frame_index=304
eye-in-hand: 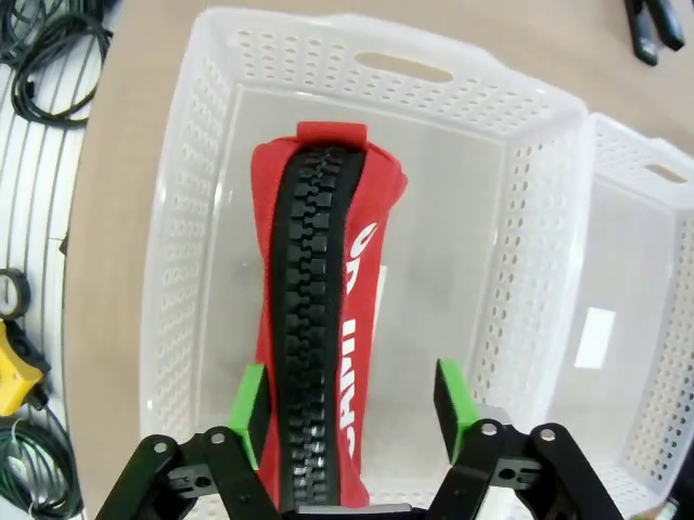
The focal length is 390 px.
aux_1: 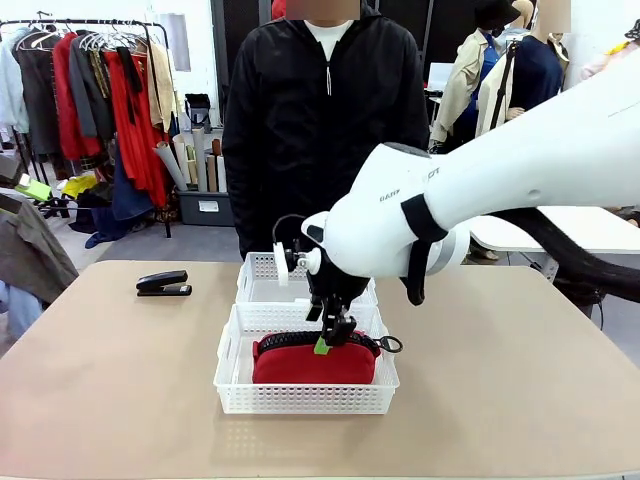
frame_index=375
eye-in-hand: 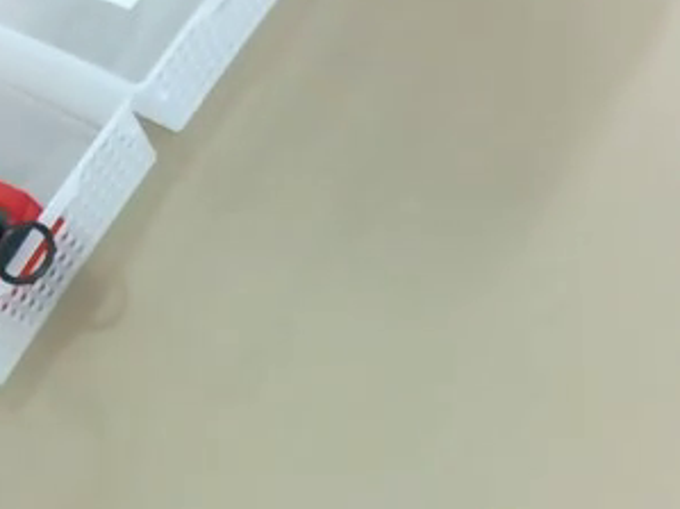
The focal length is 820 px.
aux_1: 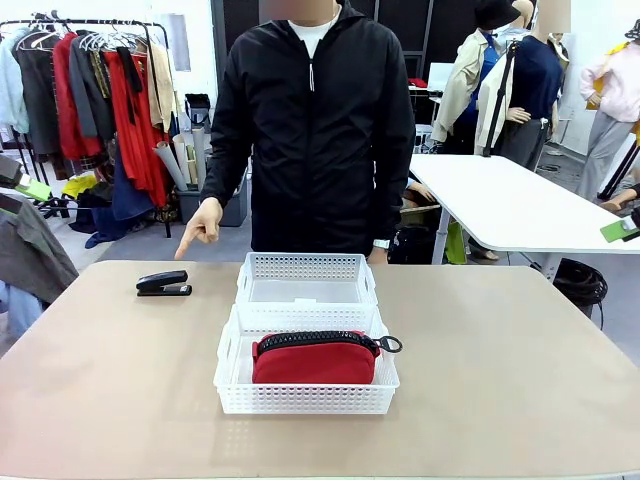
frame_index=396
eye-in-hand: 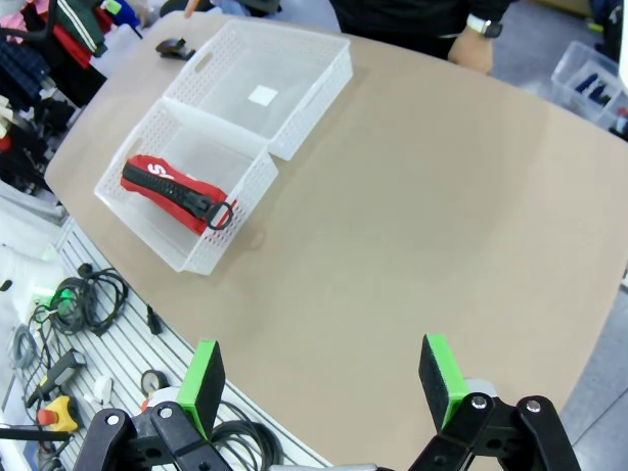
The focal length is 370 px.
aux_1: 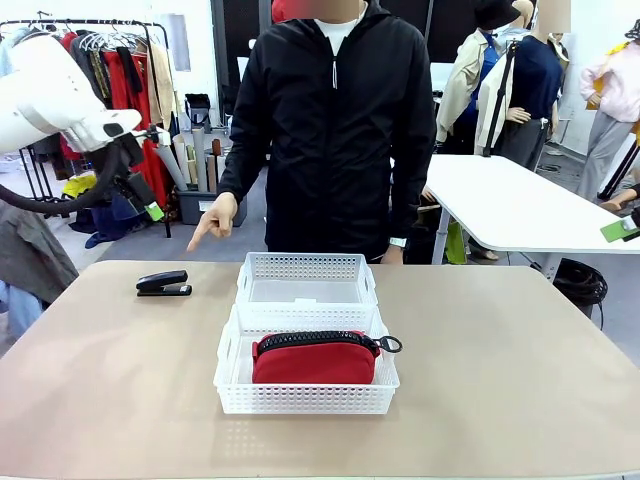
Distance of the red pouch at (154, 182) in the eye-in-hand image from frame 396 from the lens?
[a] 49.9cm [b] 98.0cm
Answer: [a]
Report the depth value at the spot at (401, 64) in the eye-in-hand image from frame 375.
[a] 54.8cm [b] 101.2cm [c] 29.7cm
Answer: [a]
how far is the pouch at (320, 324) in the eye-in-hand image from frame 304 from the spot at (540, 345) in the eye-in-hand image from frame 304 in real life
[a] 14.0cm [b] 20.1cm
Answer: [a]
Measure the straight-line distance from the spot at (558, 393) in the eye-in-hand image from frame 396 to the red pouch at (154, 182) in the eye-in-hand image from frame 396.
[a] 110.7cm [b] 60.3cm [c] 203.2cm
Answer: [b]
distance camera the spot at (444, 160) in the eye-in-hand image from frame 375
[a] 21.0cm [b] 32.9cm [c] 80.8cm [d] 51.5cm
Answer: [d]
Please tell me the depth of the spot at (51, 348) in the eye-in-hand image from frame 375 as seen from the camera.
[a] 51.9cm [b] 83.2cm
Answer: [a]
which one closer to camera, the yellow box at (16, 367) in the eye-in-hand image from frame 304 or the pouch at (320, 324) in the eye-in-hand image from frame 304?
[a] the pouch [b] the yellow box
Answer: [a]
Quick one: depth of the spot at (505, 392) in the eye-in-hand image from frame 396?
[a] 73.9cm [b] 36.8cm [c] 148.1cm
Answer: [b]
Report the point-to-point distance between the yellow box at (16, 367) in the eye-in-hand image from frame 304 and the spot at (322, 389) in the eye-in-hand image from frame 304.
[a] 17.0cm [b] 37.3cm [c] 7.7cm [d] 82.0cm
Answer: [b]
